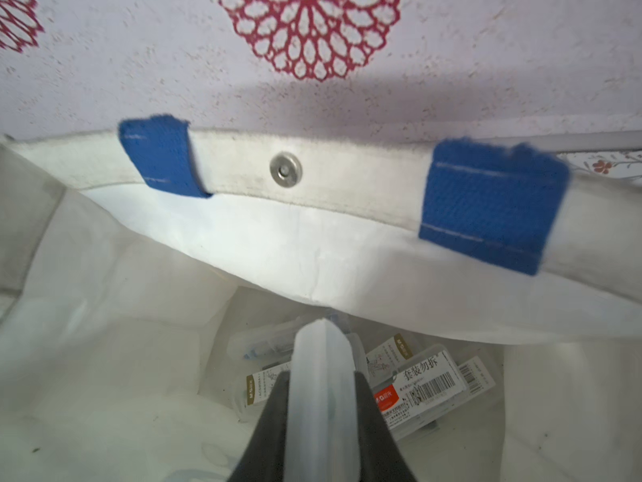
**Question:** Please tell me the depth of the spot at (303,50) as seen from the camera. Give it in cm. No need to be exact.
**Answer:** About 28 cm

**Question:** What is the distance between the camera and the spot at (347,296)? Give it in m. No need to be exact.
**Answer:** About 0.15 m

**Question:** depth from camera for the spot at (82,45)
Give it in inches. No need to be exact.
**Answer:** About 12 in

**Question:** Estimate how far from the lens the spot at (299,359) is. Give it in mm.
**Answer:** About 88 mm

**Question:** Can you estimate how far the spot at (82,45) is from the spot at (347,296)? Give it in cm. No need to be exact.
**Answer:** About 41 cm

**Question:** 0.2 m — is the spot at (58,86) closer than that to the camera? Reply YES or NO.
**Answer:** NO

